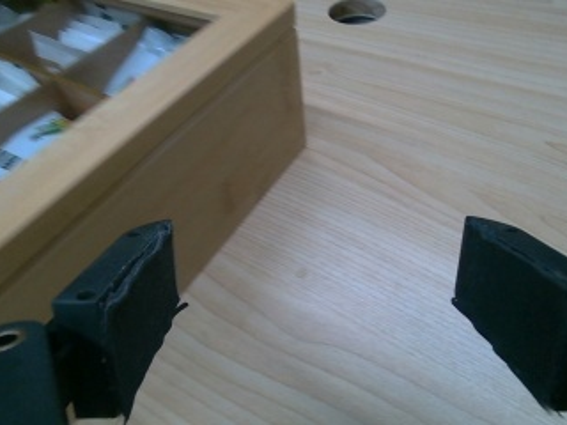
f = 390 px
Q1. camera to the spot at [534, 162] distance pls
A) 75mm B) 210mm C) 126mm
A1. B)

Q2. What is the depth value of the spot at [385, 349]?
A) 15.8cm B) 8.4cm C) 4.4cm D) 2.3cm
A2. A)

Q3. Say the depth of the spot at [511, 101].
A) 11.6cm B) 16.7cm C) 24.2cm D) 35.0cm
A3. C)

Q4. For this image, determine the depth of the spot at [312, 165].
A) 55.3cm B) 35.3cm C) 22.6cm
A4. C)

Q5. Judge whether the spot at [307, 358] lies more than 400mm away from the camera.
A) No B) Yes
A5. A)

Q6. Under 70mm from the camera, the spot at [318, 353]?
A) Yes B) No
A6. B)

